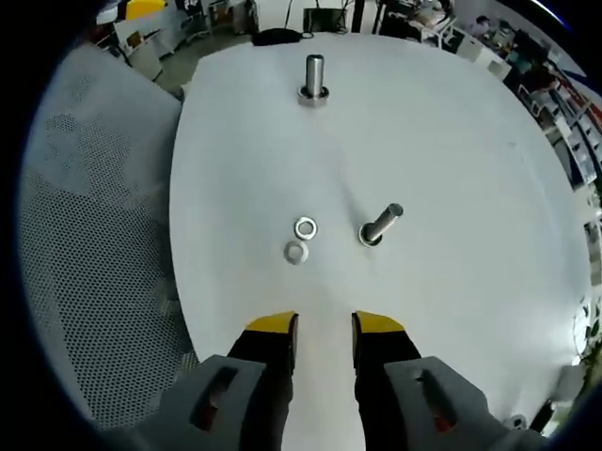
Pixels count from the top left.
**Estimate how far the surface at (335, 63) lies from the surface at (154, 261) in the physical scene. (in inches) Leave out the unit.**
15.3

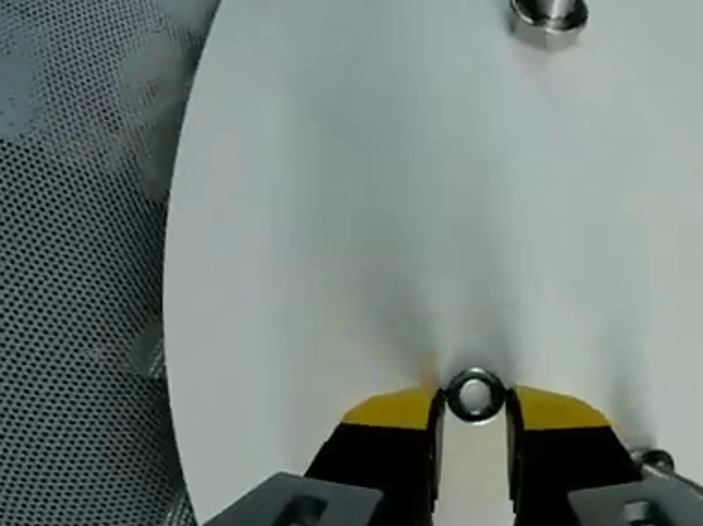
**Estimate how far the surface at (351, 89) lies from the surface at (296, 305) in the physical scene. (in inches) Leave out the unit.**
3.8

